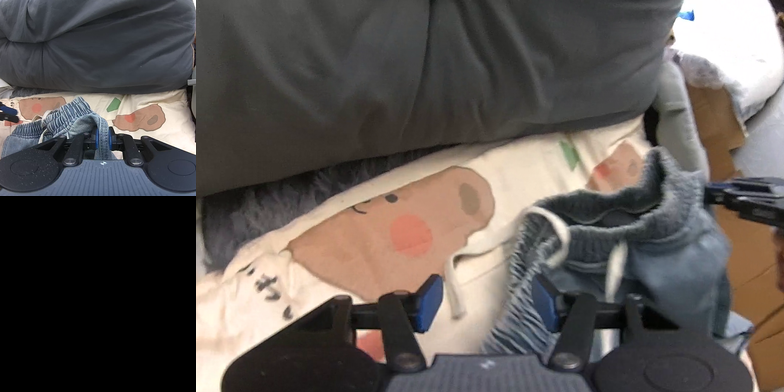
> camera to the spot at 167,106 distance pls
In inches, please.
10.8 inches
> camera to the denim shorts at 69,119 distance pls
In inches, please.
5.8 inches
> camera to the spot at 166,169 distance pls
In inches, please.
1.7 inches
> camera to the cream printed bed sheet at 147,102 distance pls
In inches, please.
11.6 inches
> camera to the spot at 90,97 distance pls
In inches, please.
14.2 inches
